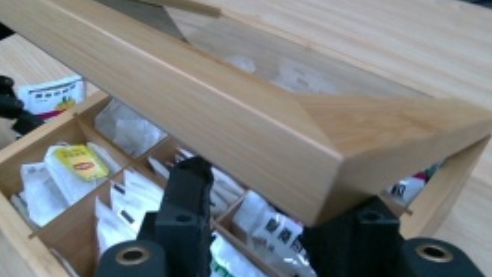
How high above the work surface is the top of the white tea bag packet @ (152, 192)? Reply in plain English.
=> It reaches 77 mm.
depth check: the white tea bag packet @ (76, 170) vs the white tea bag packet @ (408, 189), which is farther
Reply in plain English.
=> the white tea bag packet @ (76, 170)
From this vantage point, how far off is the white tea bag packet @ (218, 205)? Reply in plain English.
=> That's 218 mm.
